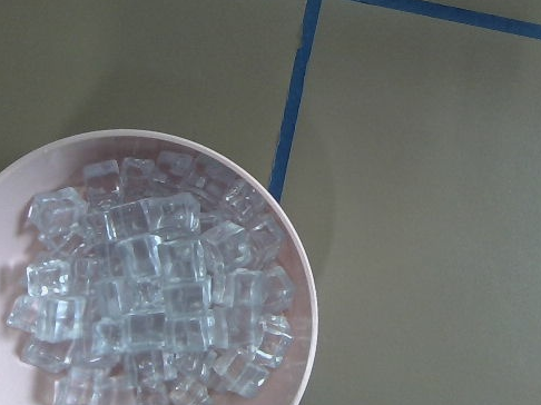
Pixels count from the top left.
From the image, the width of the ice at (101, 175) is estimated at 20mm.
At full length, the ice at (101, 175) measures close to 28mm.
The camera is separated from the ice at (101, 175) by 314mm.
